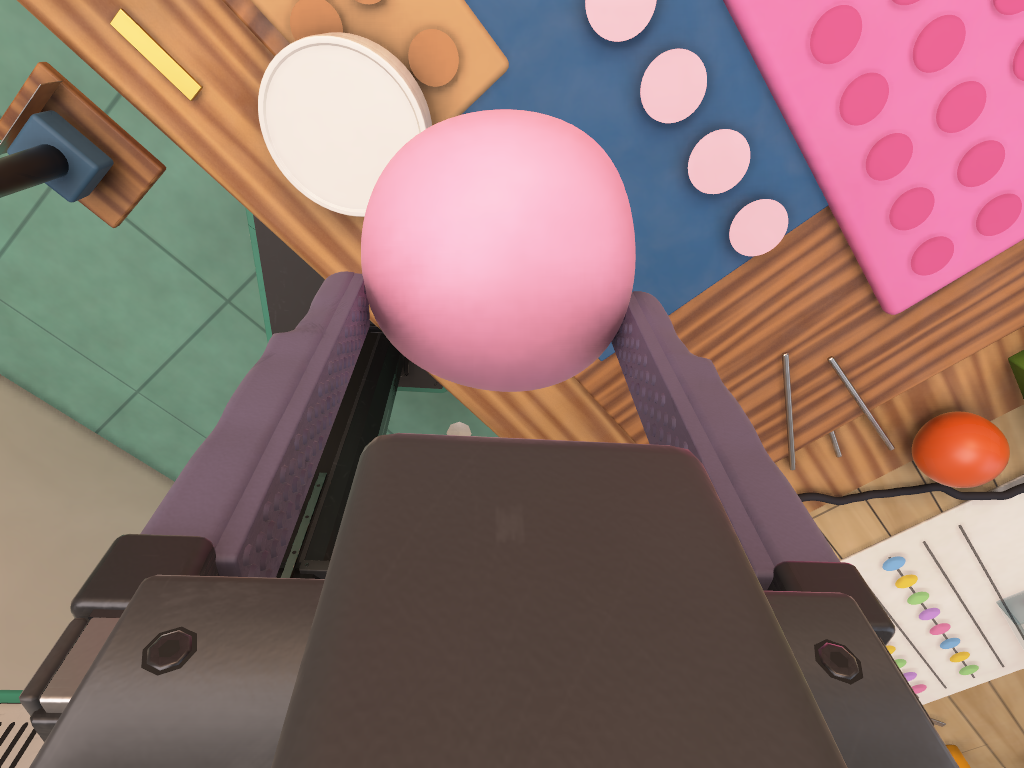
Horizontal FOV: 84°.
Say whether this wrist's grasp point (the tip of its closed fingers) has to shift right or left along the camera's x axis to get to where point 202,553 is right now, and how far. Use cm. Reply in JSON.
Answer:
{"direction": "left", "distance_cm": 3.5}

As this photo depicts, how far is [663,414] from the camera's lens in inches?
4.80

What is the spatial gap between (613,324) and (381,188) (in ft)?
0.229

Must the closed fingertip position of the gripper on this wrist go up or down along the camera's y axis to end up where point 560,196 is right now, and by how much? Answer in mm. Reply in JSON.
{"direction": "up", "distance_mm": 21}

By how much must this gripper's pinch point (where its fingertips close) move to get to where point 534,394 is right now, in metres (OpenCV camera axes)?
(0.034, 0.036, 0.557)

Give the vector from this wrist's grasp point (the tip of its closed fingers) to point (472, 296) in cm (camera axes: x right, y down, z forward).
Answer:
(-0.4, 0.1, -3.2)

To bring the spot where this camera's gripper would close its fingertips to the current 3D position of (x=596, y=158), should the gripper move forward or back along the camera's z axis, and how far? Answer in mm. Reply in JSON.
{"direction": "back", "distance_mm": 28}

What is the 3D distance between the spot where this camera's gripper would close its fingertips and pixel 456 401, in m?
1.469

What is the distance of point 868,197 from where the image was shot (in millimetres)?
574

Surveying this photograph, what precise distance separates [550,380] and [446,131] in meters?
0.069

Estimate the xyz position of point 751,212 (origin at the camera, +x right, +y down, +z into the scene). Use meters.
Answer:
(0.244, -0.174, 0.576)

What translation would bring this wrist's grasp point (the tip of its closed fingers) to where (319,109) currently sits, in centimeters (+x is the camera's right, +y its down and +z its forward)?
(-16.4, -21.9, 33.1)

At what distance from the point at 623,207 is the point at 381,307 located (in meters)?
0.067

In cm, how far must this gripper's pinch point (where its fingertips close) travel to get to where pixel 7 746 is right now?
43.4

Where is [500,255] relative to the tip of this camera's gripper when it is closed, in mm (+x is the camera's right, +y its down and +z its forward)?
(3, -8, -35)

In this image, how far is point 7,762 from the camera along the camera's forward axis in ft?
1.127

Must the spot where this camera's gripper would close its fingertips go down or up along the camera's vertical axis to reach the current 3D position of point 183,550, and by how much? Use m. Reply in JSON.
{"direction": "down", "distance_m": 0.044}

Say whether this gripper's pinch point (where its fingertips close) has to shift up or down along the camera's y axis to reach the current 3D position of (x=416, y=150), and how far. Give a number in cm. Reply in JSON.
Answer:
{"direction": "up", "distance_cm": 3.5}

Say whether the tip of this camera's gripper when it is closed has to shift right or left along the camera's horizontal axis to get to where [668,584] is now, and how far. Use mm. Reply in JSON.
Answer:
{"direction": "right", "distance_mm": 16}

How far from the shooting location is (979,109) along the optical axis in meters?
0.530
